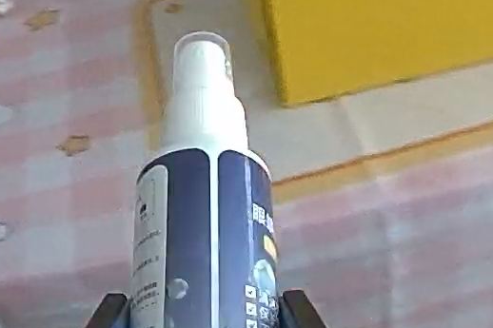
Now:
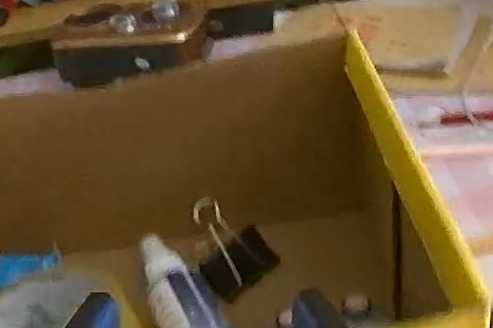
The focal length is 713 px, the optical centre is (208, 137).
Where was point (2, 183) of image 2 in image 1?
out of view
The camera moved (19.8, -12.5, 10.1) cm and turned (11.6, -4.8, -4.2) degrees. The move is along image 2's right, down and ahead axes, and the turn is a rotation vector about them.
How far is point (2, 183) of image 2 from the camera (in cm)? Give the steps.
In image 1: out of view, so can't triangulate
Depth by eye ≈ 41.1 cm
